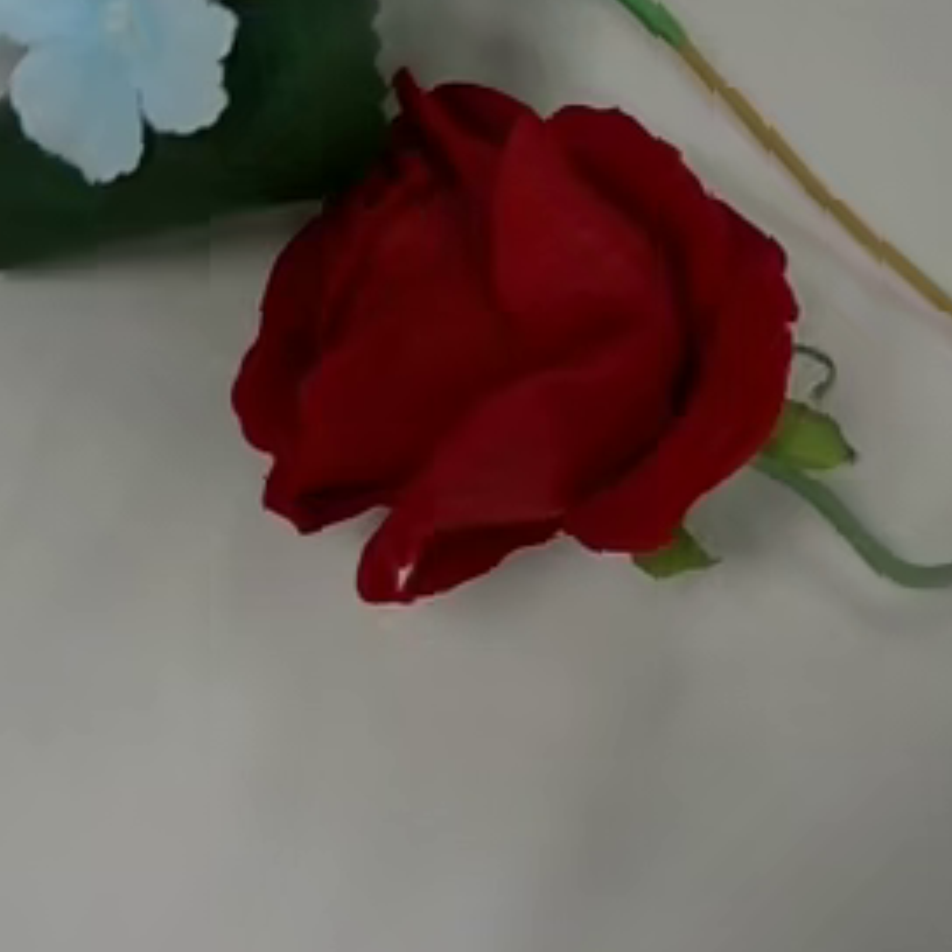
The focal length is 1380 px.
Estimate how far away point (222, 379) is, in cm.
24.2
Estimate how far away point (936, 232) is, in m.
0.273
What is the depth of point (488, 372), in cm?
18.9
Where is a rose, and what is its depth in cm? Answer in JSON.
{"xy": [495, 330], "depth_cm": 18.9}
